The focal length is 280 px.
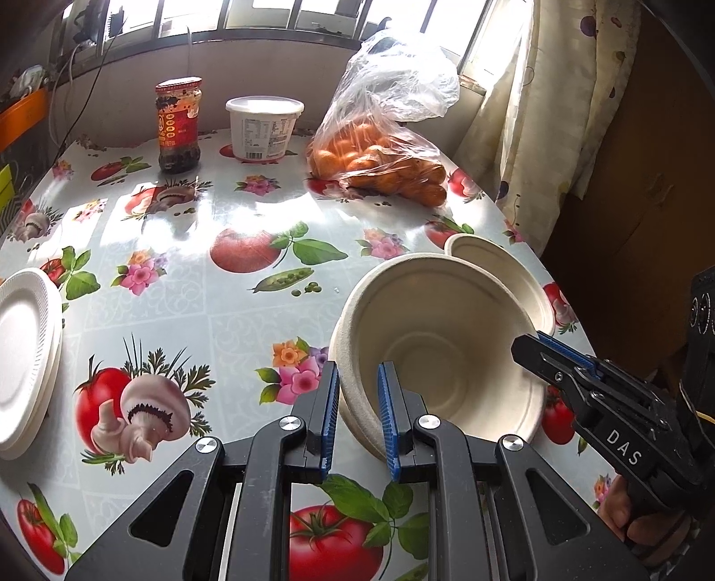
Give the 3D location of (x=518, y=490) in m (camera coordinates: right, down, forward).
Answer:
(0.041, 0.048, 0.047)

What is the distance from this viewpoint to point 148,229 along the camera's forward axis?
0.731ft

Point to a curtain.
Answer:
(558, 98)

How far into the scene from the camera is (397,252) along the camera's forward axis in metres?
0.290

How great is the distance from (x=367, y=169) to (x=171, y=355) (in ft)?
1.040

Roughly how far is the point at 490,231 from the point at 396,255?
19.7 centimetres

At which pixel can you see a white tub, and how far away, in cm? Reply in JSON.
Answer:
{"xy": [264, 127], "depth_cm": 30.8}

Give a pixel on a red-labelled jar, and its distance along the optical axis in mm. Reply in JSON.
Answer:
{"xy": [178, 125], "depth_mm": 246}

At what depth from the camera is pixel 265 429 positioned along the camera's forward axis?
7.6 cm

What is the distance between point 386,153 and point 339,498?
378 mm

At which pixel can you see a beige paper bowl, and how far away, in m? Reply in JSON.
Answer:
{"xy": [440, 339], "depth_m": 0.186}

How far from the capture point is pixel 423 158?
34.5cm

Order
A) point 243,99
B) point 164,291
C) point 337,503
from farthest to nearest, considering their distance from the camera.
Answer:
1. point 243,99
2. point 164,291
3. point 337,503

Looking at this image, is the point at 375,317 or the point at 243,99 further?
the point at 243,99

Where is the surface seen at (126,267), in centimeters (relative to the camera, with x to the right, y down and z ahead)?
(-21.5, -3.1, 18.9)

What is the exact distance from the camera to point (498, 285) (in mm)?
165

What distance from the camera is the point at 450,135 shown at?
1.992ft

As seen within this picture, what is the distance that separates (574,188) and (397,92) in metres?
0.825

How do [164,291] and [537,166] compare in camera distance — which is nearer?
[164,291]

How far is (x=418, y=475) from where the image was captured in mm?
67

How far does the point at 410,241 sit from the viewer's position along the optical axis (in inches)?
12.20
